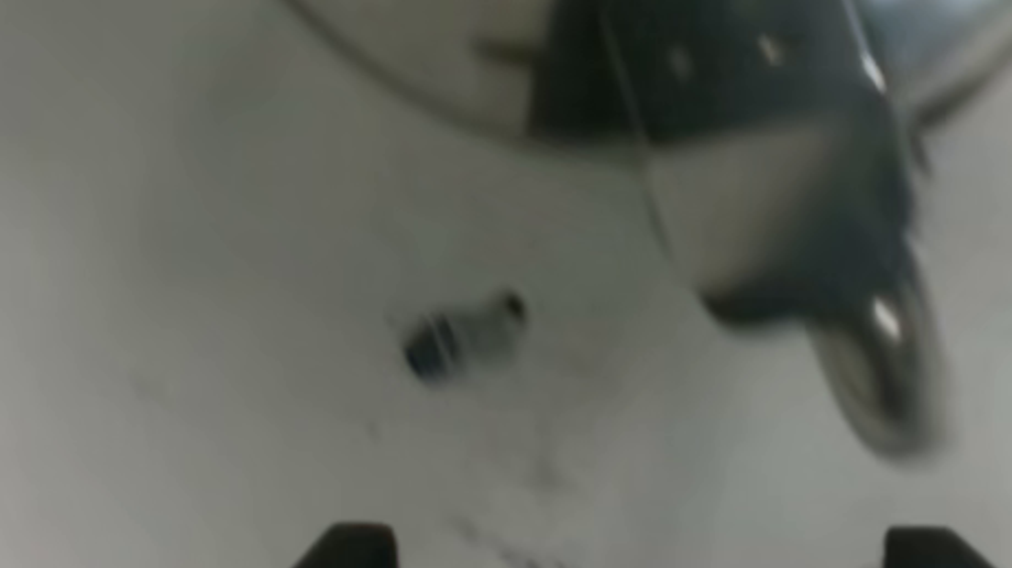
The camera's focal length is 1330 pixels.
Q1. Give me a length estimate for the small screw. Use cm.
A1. 2.0

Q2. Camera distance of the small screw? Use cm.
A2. 19.9

